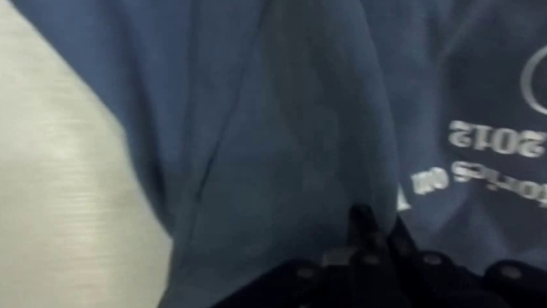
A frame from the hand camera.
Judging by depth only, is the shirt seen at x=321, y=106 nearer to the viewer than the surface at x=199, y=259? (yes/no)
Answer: yes
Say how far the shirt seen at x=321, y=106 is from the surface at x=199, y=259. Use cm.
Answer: Close to 9 cm.
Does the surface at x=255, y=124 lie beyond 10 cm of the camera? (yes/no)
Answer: yes
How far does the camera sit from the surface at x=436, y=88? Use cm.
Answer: 20 cm, roughly.
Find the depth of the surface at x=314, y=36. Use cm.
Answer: It's about 17 cm away.
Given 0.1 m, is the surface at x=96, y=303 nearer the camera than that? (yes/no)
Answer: no
